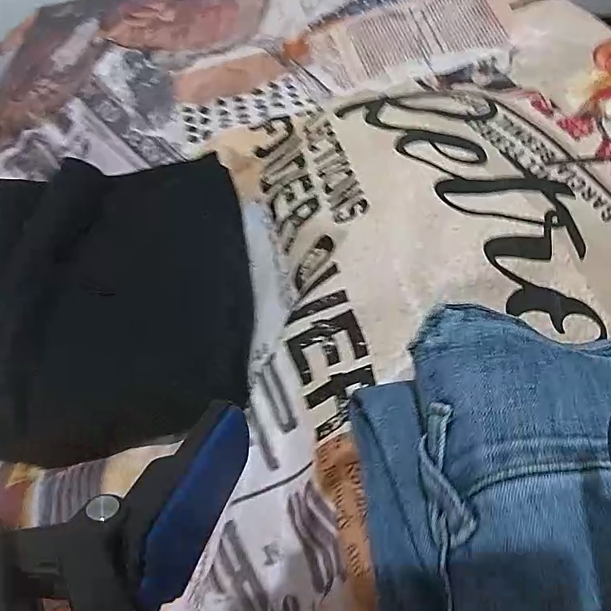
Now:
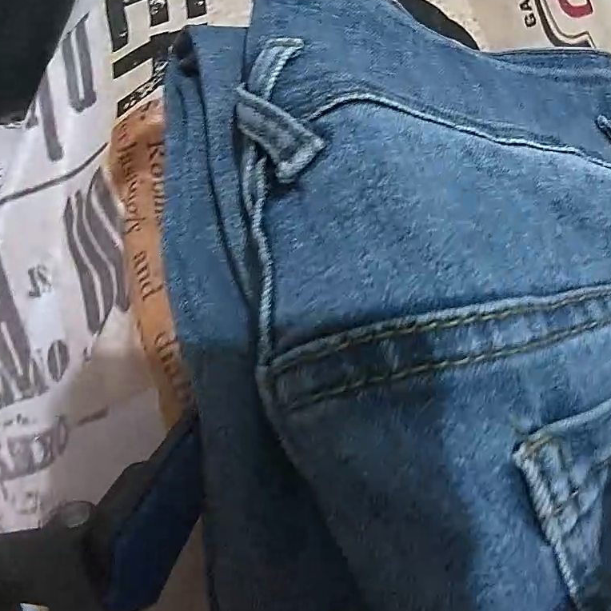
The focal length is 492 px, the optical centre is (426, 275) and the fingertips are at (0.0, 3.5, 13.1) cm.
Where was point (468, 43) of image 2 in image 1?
[587, 317]
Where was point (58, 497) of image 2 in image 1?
out of view
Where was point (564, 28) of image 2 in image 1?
out of view
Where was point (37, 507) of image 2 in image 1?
out of view
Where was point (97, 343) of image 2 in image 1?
[323, 601]
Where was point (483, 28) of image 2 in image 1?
[597, 292]
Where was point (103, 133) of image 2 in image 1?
[308, 451]
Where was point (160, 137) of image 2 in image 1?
[354, 460]
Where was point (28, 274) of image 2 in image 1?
[263, 550]
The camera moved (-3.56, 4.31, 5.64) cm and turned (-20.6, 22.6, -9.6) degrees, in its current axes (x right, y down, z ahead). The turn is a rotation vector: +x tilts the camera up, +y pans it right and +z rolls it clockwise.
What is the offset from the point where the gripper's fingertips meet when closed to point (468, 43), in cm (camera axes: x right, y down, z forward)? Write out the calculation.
Match in image 1: (587, 317)
Lens distortion: too large to triangulate
Depth by eye ≈ 22.8 cm
Right of the camera ≈ 2.1 cm
Down from the camera ≈ -11.7 cm
Offset = (right, down, depth) − fingertips = (2.1, -11.7, 22.8) − (0.0, 3.5, 13.1) = (2.1, -15.2, 9.7) cm
If I closed now, would that point be between the fingertips? no
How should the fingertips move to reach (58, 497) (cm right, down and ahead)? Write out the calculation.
Match in image 1: out of view, so can't triangulate
Depth by eye ≈ 11.7 cm
Right of the camera ≈ -12.3 cm
Down from the camera ≈ 7.4 cm
Offset = (right, down, depth) − fingertips = (-12.3, 7.4, 11.7) − (0.0, 3.5, 13.1) = (-12.3, 3.9, -1.4) cm
If I closed now, would that point be between the fingertips? no
